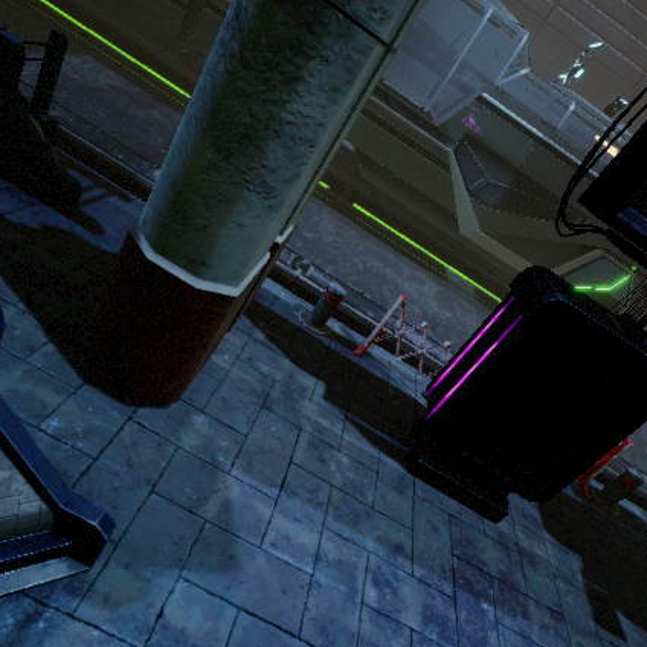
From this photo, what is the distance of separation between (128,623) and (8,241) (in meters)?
3.32

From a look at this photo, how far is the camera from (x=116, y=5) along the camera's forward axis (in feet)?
38.7

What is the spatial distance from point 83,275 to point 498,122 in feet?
33.3

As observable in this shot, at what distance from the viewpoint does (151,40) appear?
12.1 meters

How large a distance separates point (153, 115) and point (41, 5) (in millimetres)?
4830

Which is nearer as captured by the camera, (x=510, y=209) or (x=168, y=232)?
(x=168, y=232)

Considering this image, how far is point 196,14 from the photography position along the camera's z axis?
1194 cm

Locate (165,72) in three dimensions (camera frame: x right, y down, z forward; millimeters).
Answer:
(-4243, -6824, 13166)

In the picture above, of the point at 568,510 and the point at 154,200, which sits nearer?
the point at 154,200

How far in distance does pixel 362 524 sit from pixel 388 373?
231cm

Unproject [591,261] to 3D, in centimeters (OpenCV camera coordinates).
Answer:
(721, -169, 1264)

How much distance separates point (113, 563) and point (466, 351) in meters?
3.30

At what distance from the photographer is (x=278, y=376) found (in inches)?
194

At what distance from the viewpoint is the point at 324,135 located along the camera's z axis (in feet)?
9.03

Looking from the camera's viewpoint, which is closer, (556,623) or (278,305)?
(556,623)

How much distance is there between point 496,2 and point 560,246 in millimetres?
6144

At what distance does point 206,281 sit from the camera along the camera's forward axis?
3.20 metres

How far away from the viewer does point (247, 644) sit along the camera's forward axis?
2.97 m

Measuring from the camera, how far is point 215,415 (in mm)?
4135

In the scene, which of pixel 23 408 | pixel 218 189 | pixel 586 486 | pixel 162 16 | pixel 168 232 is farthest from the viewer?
pixel 162 16

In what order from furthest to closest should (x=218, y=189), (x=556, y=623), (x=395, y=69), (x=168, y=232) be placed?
(x=395, y=69), (x=556, y=623), (x=168, y=232), (x=218, y=189)

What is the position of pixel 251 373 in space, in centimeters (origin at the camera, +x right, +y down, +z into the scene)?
(-68, 46, 476)

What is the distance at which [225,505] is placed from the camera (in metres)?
3.57
